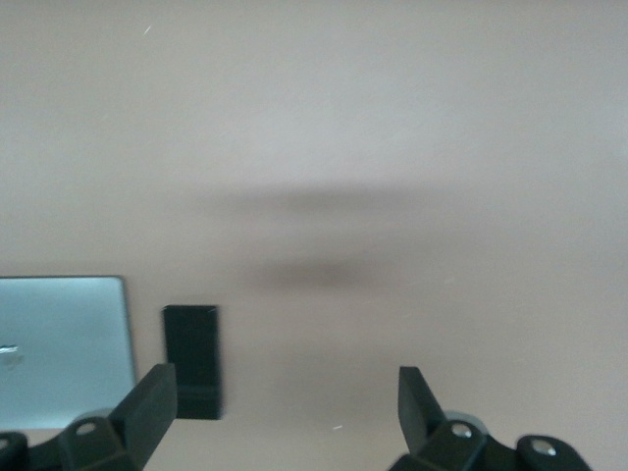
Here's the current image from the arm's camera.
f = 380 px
[INFO] the phone distance from fingertips (mm): 384
